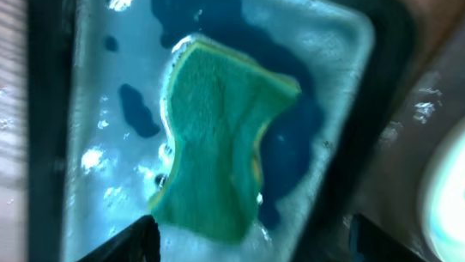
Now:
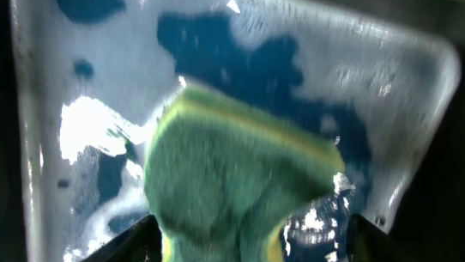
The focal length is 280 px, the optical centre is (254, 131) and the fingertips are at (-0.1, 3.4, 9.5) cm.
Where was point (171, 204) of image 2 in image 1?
[189, 108]
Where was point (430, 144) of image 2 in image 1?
[357, 89]
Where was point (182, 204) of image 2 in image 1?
[196, 107]
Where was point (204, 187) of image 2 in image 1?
[211, 96]
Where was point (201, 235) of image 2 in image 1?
[206, 134]
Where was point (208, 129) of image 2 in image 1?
[215, 57]
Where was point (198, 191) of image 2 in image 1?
[207, 98]
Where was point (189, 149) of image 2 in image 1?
[203, 69]
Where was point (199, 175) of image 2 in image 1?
[208, 87]
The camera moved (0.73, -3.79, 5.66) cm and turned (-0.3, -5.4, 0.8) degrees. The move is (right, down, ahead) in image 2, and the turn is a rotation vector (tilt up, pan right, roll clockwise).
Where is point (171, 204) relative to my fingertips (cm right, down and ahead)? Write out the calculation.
In image 1: (189, 108)
Lens distortion: small
Without the rotation = (189, 108) rotated by (0.3, 5.4, -0.8) degrees = (216, 108)
Parallax in y = 108 - 204 = -96 px
Pixels from centre = 108 - 131 = -23 px
Depth = (focal length · move down - pixels from centre · move ahead) / parallax = (280 · (-3.79) - (-23) · 5.66) / (-96) = (-1061.2 - (-130.18)) / (-96) = -931.02 / (-96) = 9.7 cm
Right of the camera = (x - centre x) · depth / focal length = (171 - 254) · 9.7 / 280 = -2.9 cm
Down from the camera = (y - centre y) · depth / focal length = (204 - 131) · 9.7 / 280 = 2.5 cm
From the fingertips = (right, down, depth) - fingertips = (-2.9, 2.5, 9.7) - (-0.1, 3.4, 9.5) = (-2.8, -0.9, 0.2) cm
Between the fingers? maybe
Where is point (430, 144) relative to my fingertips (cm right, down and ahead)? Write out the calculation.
In image 1: (357, 89)
Lens distortion: small
Without the rotation = (357, 89) rotated by (0.3, 5.4, -0.8) degrees = (388, 84)
Parallax in y = 84 - 144 = -60 px
Pixels from centre = 84 - 131 = -47 px
Depth = (focal length · move down - pixels from centre · move ahead) / parallax = (280 · (-3.79) - (-47) · 5.66) / (-60) = (-1061.2 - (-266.02)) / (-60) = -795.18 / (-60) = 13.3 cm
Right of the camera = (x - centre x) · depth / focal length = (430 - 254) · 13.3 / 280 = 8.4 cm
Down from the camera = (y - centre y) · depth / focal length = (144 - 131) · 13.3 / 280 = 0.6 cm
From the fingertips = (right, down, depth) - fingertips = (8.4, 0.6, 13.3) - (-0.1, 3.4, 9.5) = (8.5, -2.8, 3.8) cm
Between the fingers? no
